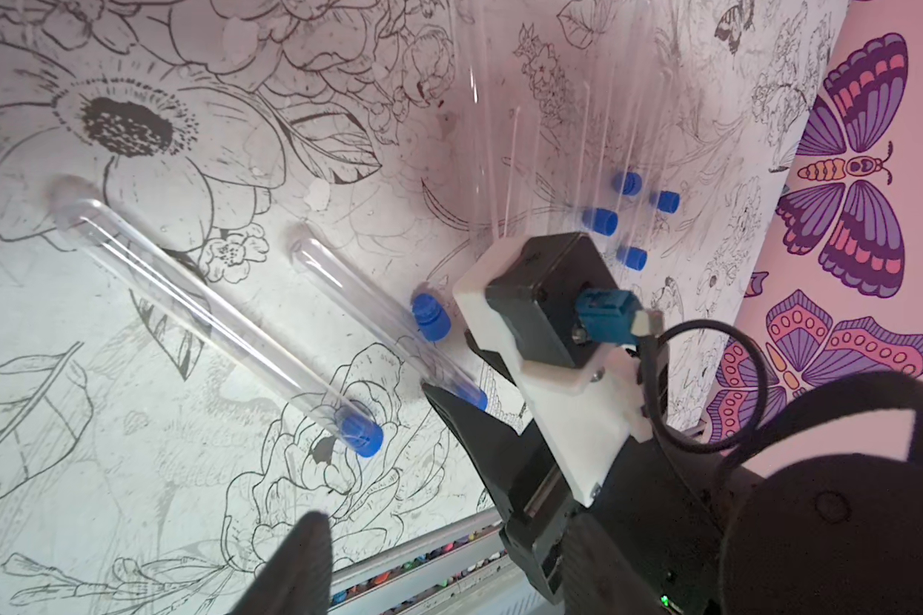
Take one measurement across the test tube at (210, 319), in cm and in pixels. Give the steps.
Physical span ≈ 16.0 cm
Edge pixels: (52, 196), (378, 451)
Span in the image = sqrt((378 - 52)^2 + (451 - 196)^2) = 414 px
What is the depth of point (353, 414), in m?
0.235
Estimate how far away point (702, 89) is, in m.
0.415
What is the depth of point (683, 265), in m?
0.503
